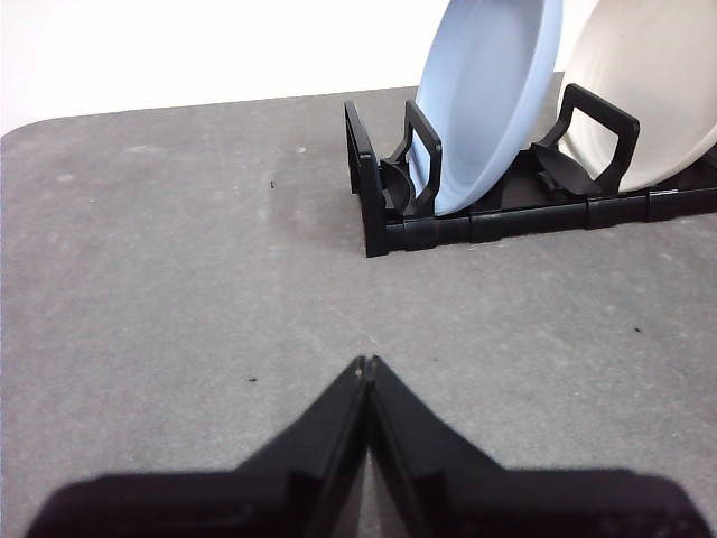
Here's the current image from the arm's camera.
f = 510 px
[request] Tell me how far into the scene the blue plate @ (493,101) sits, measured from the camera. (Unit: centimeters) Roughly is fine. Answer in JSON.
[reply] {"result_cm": 37}
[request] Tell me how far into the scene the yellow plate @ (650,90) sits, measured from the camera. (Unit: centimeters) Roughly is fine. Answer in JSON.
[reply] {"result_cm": 41}
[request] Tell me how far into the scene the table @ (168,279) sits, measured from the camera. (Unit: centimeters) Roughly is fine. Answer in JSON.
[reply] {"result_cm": 37}
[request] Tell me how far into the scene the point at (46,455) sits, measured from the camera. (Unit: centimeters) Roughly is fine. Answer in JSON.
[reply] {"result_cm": 25}
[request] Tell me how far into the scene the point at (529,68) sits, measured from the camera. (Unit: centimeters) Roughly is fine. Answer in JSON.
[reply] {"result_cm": 29}
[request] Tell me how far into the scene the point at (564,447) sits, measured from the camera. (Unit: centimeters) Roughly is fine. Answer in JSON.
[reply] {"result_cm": 24}
